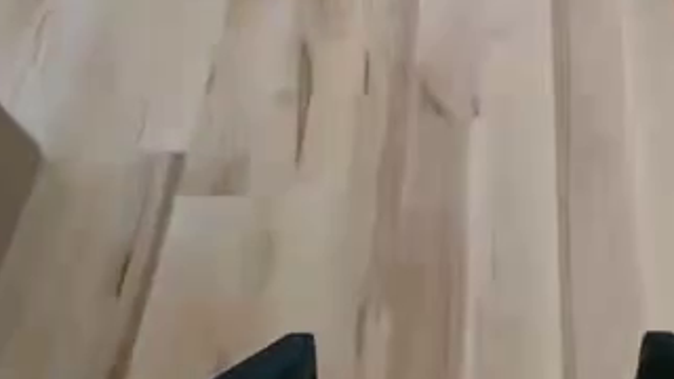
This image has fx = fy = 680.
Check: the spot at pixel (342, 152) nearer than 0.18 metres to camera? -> Nope.
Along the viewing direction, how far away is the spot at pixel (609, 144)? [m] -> 0.39 metres.
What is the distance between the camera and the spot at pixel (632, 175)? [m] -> 0.37 metres.
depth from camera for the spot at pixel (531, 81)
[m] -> 0.42 metres.
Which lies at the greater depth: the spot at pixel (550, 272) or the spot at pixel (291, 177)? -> The spot at pixel (291, 177).
